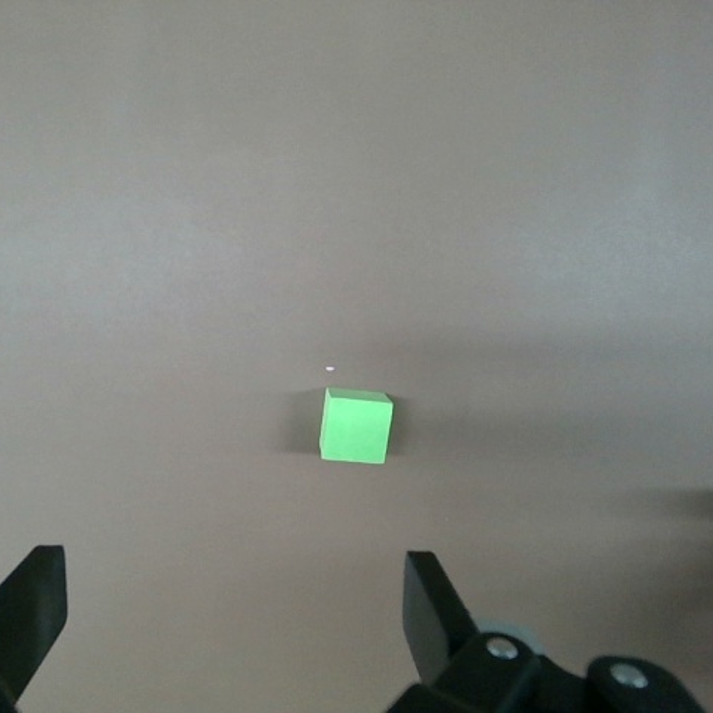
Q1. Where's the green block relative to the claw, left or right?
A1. Right

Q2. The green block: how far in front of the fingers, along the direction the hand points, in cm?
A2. 37.4 cm

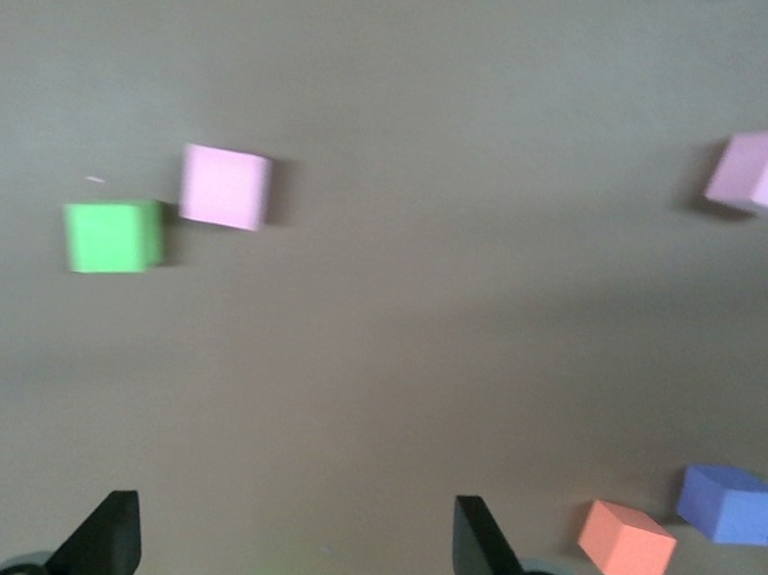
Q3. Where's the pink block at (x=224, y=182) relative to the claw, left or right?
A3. Left

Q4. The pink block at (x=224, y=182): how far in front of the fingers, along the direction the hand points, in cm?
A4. 30.8 cm

